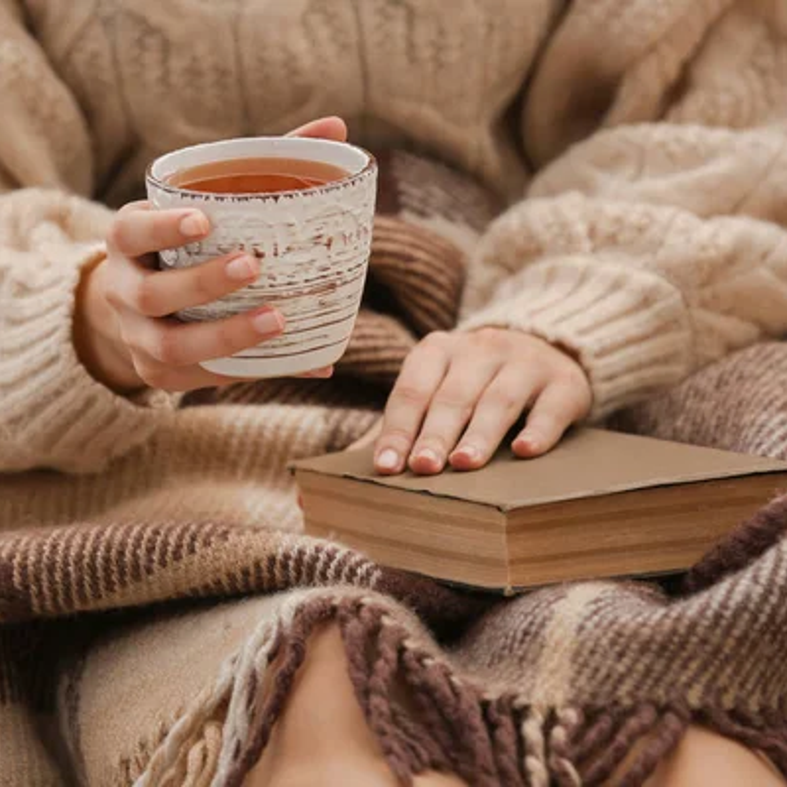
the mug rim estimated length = 8.8 centimeters.
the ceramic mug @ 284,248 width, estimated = 9.0 centimeters.
